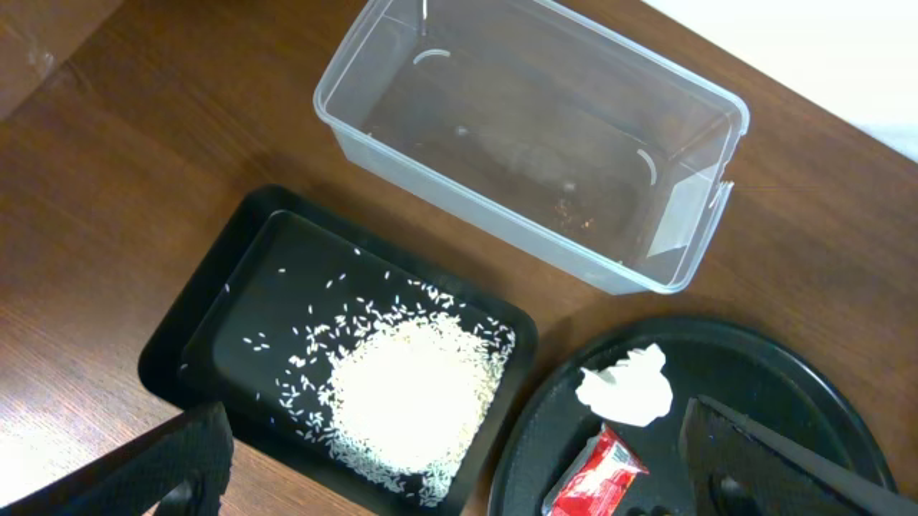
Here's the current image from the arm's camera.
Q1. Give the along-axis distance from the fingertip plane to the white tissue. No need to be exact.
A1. 222 millimeters.

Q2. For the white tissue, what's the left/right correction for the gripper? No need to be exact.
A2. Right by 135 millimeters.

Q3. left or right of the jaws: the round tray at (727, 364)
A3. Right.

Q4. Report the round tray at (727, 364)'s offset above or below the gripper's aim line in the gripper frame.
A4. Down by 206 millimeters.

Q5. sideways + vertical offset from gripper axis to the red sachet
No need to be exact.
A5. Right by 106 millimeters, then down by 269 millimeters.

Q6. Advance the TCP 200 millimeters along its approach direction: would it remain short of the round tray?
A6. Yes.

